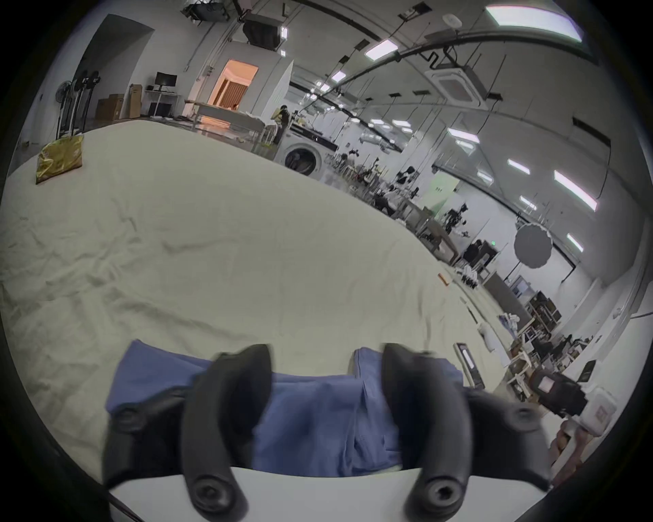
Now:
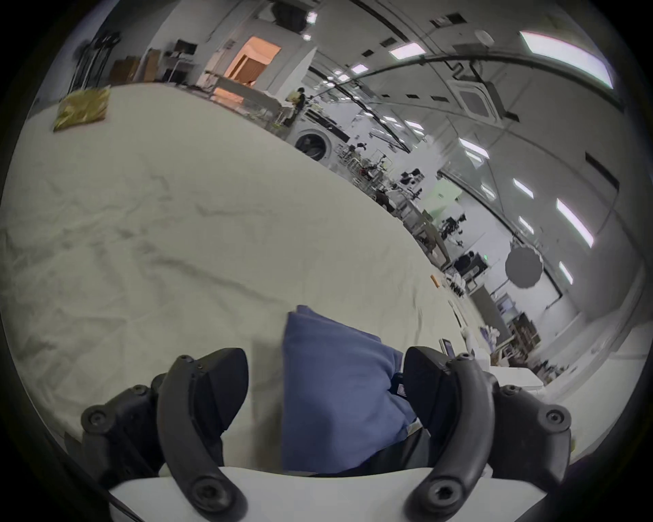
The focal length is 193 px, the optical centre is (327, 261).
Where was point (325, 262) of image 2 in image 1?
[309, 282]
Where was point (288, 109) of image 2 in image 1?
[274, 127]
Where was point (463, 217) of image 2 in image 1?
[465, 207]
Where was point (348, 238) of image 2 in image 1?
[338, 251]
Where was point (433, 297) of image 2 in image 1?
[442, 298]
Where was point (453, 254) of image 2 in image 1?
[460, 246]
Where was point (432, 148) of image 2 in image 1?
[423, 143]
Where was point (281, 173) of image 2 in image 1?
[261, 193]
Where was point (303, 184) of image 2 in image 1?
[286, 201]
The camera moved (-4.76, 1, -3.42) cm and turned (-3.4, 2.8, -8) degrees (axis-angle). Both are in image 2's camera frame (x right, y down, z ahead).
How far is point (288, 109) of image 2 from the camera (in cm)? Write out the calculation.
Same point in image 1: (274, 127)
Lens distortion: too large to triangulate
Depth ≈ 150.3 cm
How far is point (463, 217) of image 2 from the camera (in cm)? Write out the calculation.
Same point in image 1: (465, 207)
Lens distortion: too large to triangulate
Depth ≈ 394.8 cm
